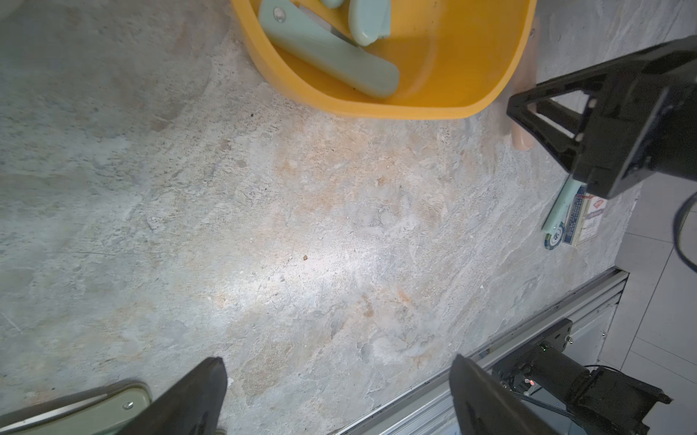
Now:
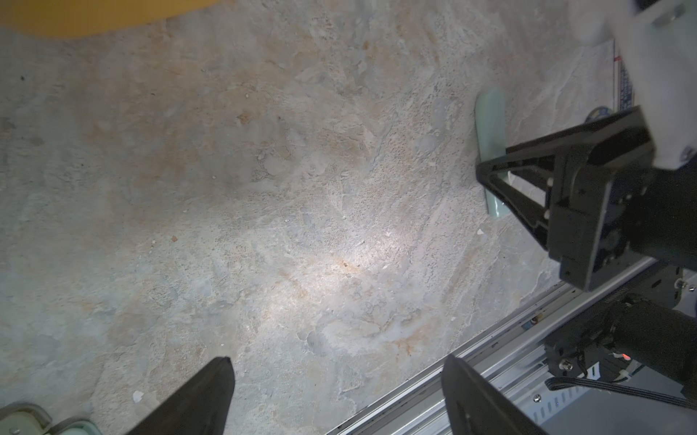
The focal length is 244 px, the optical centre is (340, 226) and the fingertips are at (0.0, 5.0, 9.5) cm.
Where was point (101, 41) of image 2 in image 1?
[315, 105]
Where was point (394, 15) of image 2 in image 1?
[482, 138]
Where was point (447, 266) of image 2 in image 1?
[458, 307]
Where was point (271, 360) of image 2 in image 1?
[333, 362]
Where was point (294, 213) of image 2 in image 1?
[386, 253]
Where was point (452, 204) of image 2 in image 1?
[473, 265]
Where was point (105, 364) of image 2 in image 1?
[215, 352]
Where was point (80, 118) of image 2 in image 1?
[279, 154]
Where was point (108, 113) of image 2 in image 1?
[299, 156]
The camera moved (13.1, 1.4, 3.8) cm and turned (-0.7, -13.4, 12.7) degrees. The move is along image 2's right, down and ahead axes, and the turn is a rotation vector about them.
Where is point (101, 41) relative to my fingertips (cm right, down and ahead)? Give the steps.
In image 1: (315, 105)
Lens distortion: small
With the camera's turn undone = (315, 105) rotated by (0.7, 13.4, -12.7) degrees = (345, 105)
Parallax in x = 345 - 101 = 244 px
Pixels from centre = 345 - 340 = 5 px
Depth = (focal length * move right - pixels from centre * move ahead) / parallax = (244 * 13.1 - 5 * 3.8) / 244 = (3196.4 - 19) / 244 = 3177.4 / 244 = 13.0 cm
Right of the camera ~ -12.7 cm
Down from the camera ~ -9.3 cm
From the fingertips = (right, down, depth) - fingertips = (-12.7, -9.3, 13.0) - (0.0, 5.0, 9.5) = (-12.7, -14.3, 3.5) cm
Between the fingers? no
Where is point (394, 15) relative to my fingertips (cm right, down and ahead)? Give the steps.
In image 1: (482, 138)
Lens distortion: small
With the camera's turn undone = (482, 138) rotated by (0.7, 13.4, -12.7) degrees = (543, 77)
Parallax in x = 543 - 394 = 149 px
Pixels from centre = 543 - 340 = 203 px
Depth = (focal length * move right - pixels from centre * move ahead) / parallax = (244 * 13.1 - 203 * 3.8) / 149 = (3196.4 - 771.4) / 149 = 2425 / 149 = 16.3 cm
Right of the camera ~ 3.7 cm
Down from the camera ~ -13.3 cm
From the fingertips = (right, down, depth) - fingertips = (3.7, -13.3, 16.3) - (0.0, 5.0, 9.5) = (3.7, -18.3, 6.8) cm
Between the fingers? no
